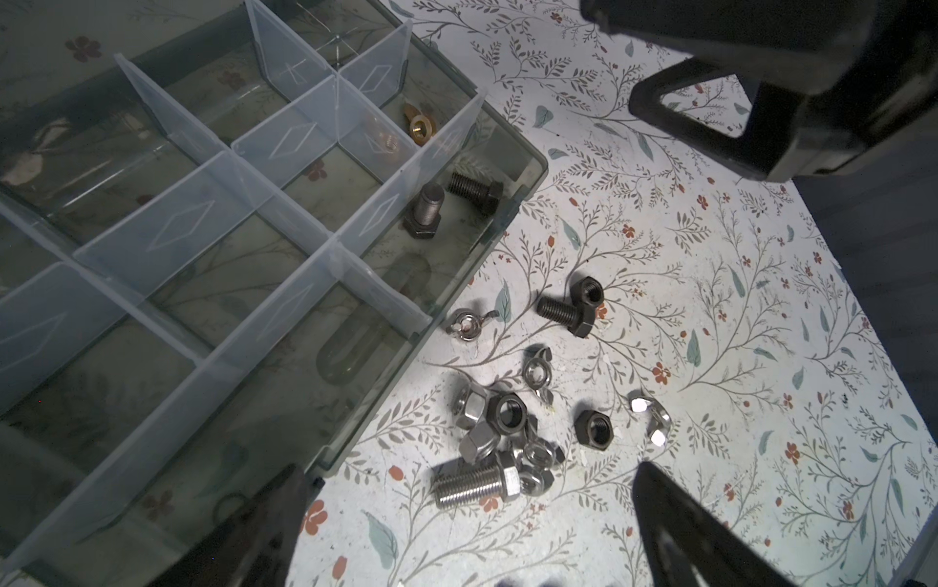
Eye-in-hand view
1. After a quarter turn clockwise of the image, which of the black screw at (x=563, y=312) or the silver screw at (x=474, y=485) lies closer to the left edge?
the silver screw
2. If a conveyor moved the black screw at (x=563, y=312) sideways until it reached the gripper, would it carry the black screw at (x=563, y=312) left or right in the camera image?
left
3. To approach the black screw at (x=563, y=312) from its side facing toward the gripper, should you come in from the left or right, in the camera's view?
left
